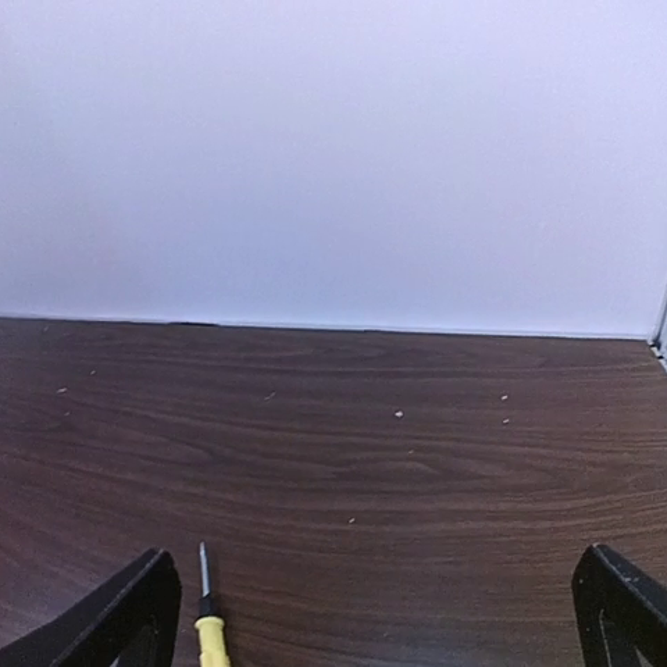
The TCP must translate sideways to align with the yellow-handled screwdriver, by 10.5 cm left.
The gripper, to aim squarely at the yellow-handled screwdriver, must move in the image down.
